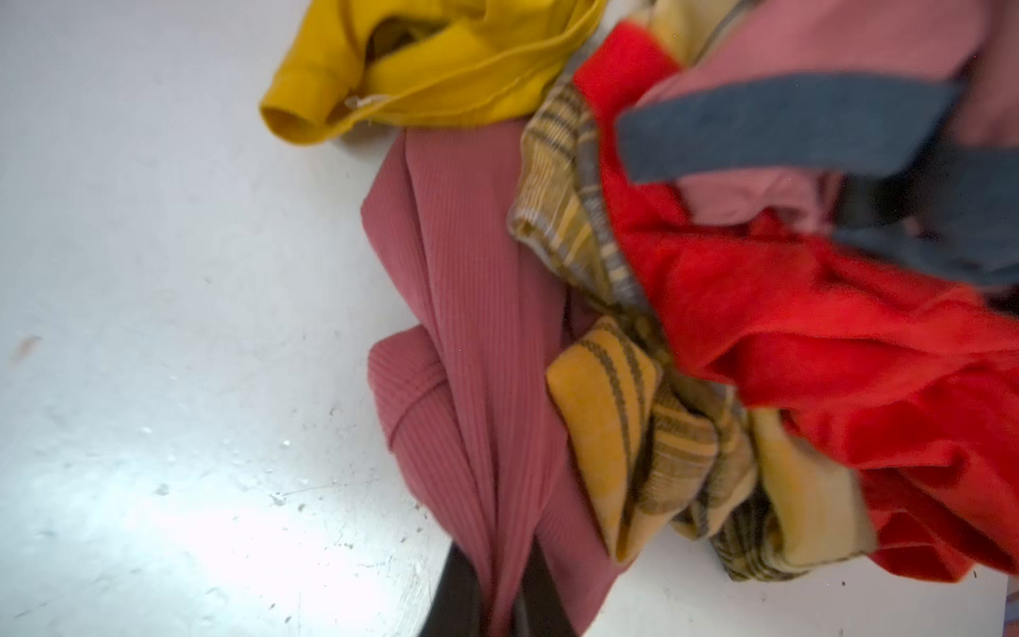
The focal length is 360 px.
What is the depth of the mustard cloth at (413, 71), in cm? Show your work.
True size ≈ 10.5 cm
Edge pixels: (277, 71), (559, 71)
Size in the image = 559 - 277 = 282 px
Distance from the camera = focal length × true size / size in the image = 360 × 10.5 / 282 = 13.4 cm
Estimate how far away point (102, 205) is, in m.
0.13
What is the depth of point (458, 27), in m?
0.13
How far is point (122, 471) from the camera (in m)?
0.13
